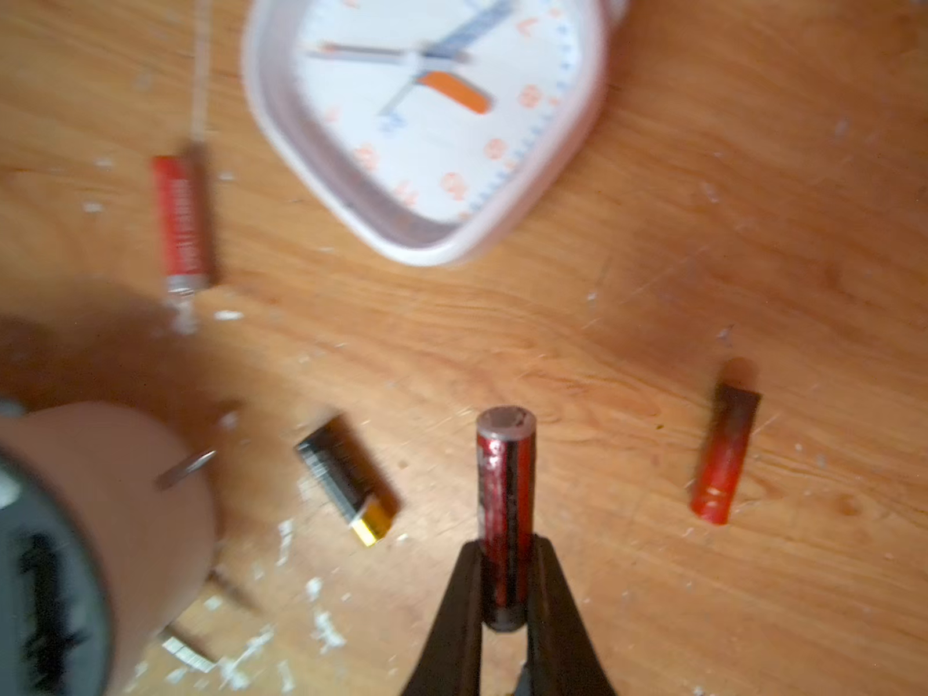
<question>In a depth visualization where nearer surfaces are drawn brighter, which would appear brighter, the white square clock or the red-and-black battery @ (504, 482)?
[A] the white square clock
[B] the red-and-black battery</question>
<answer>B</answer>
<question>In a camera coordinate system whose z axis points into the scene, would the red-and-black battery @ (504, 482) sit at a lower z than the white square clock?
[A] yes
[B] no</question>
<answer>A</answer>
